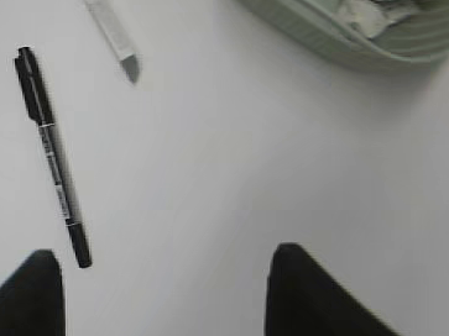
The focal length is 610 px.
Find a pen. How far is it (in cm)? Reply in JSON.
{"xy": [40, 110], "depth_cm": 36.2}
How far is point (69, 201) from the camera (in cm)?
36.5
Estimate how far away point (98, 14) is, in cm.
35.8
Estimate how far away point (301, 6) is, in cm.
36.2
